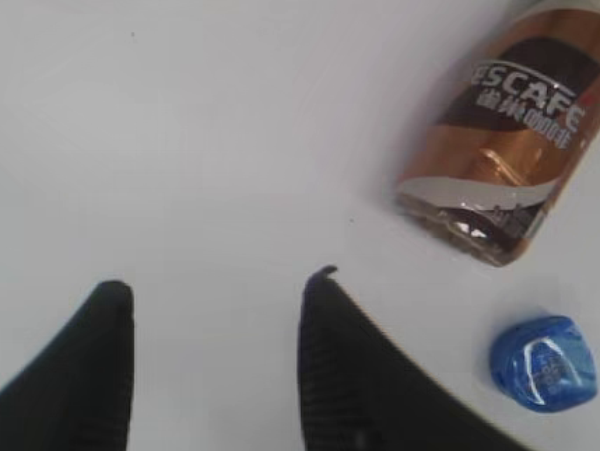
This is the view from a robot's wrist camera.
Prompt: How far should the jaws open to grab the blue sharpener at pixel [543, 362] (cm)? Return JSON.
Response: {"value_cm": 4.2}

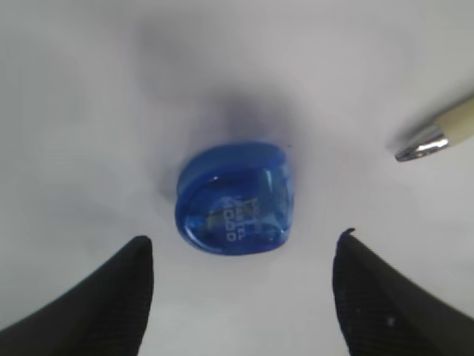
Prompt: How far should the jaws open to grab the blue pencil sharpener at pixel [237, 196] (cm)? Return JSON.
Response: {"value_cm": 3.8}

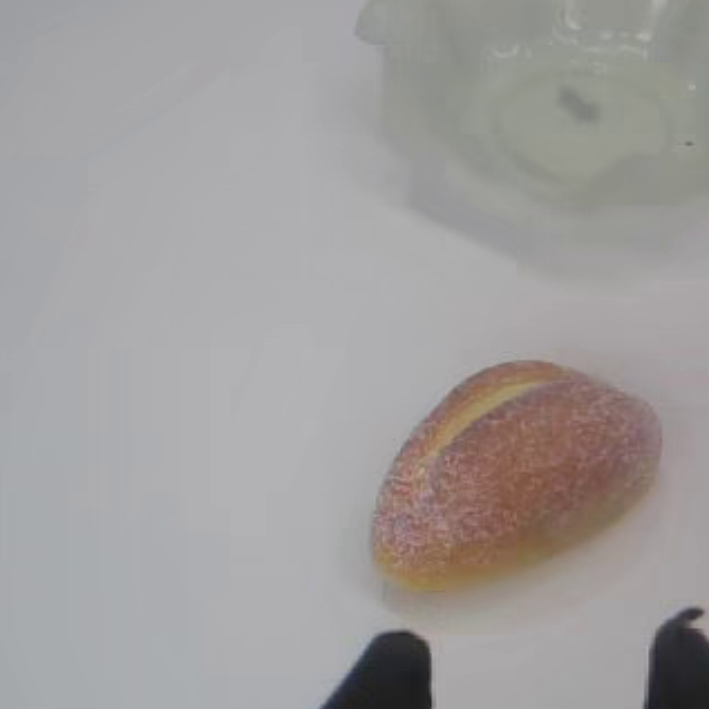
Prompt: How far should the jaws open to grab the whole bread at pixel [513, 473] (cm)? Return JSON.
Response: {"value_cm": 6.8}

